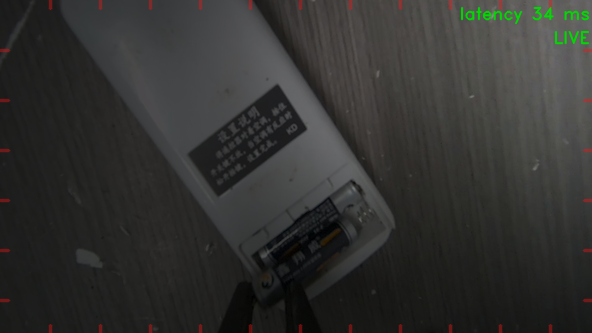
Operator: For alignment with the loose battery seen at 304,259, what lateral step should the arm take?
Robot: right: 1.2 centimeters
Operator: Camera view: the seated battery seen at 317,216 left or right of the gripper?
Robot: right
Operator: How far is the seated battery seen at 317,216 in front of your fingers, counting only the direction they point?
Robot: 1.5 centimeters
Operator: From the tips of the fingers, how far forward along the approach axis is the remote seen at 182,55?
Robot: 2.9 centimeters
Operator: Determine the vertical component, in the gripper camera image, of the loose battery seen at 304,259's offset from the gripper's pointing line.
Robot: up: 0.8 centimeters
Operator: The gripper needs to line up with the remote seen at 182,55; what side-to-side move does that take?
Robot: left: 2.7 centimeters
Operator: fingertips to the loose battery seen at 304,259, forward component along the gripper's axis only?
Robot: 0.7 centimeters
